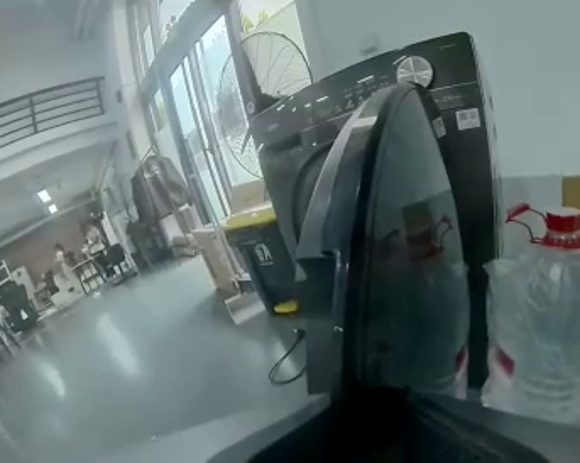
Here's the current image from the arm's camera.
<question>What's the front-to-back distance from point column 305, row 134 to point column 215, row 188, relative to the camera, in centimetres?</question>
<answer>263 centimeters</answer>
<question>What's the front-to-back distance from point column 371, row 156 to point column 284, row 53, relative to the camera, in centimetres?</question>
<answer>110 centimeters</answer>
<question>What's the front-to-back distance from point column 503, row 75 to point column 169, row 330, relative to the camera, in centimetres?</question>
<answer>91 centimeters</answer>
